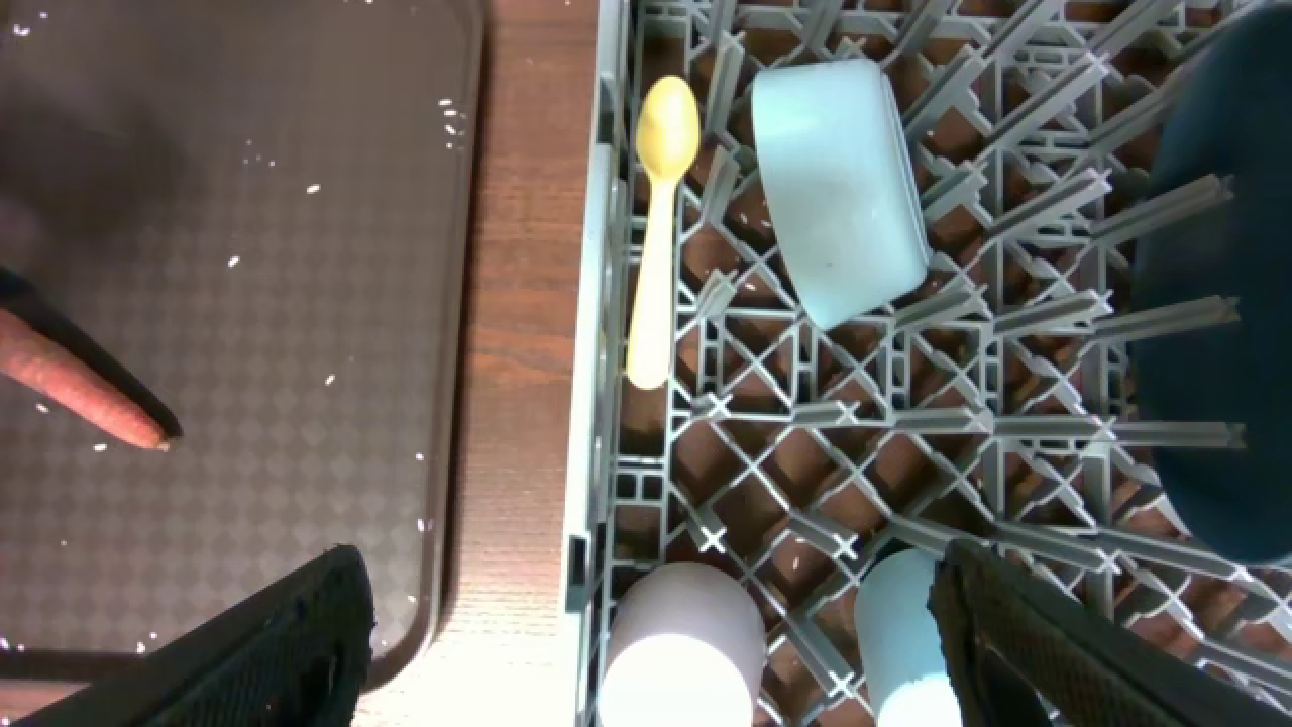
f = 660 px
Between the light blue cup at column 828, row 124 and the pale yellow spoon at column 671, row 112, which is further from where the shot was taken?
pale yellow spoon
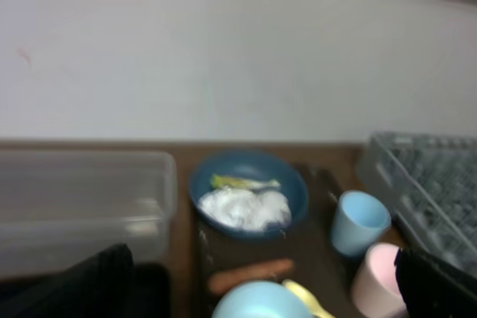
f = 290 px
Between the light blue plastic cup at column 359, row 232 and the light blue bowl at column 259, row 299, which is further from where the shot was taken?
light blue plastic cup
